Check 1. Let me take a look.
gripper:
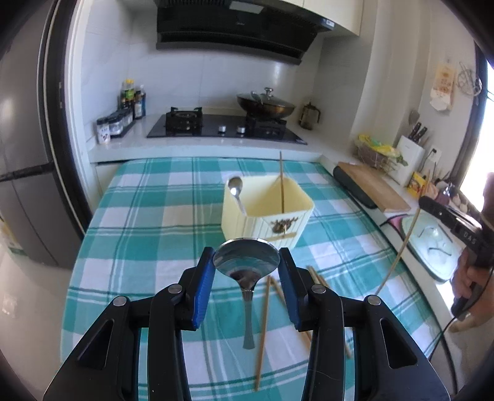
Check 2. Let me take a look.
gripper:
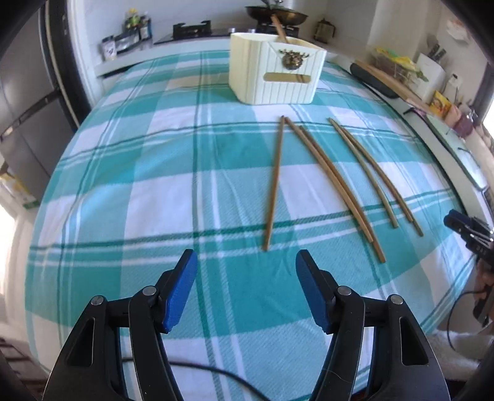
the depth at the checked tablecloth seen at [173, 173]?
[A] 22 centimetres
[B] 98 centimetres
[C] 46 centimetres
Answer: A
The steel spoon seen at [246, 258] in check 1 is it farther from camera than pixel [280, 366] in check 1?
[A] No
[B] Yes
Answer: A
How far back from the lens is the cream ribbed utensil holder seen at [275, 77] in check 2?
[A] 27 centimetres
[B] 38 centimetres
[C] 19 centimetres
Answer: A
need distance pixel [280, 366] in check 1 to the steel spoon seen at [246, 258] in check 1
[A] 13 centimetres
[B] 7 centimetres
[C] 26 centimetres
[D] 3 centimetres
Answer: C
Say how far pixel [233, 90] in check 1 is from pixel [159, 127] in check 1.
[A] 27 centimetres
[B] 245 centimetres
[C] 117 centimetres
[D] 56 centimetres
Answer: D
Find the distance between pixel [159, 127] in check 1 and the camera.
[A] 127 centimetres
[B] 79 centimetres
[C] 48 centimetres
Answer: B
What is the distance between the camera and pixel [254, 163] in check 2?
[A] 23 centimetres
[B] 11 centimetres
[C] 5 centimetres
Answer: A
